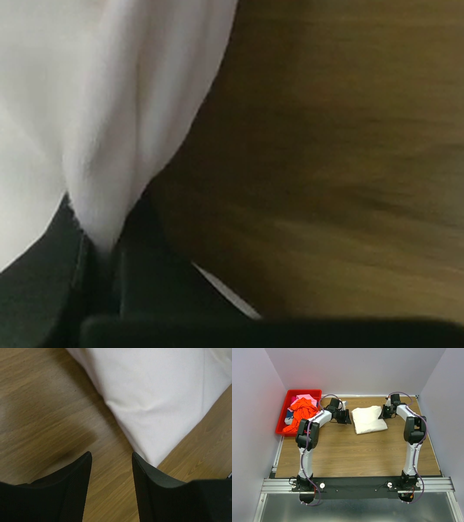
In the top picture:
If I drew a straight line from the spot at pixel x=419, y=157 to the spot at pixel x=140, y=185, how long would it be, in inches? 2.2
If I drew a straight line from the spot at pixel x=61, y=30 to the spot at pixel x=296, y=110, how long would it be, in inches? 2.0
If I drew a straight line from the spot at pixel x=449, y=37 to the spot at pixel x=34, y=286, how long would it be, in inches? 3.5
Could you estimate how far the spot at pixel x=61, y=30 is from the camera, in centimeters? 13.7
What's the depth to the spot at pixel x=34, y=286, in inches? 3.5
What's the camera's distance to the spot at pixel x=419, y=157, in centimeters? 14.3
